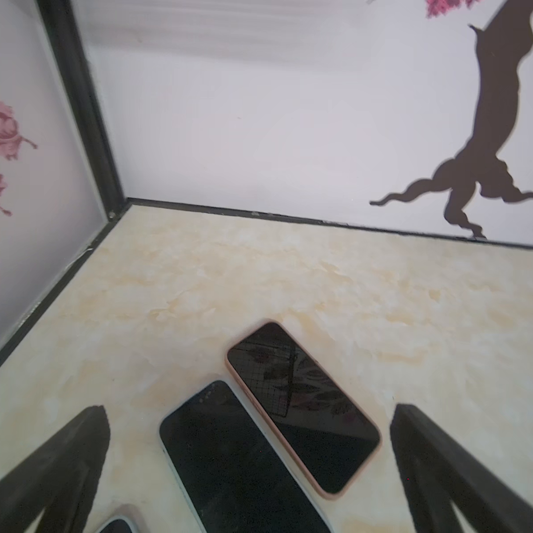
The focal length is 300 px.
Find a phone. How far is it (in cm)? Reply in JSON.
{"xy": [300, 405], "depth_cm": 27.0}
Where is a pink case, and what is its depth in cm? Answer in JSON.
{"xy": [328, 495], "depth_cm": 22.6}
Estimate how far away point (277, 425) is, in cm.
25.8
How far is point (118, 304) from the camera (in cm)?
36.4
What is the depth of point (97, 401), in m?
0.280
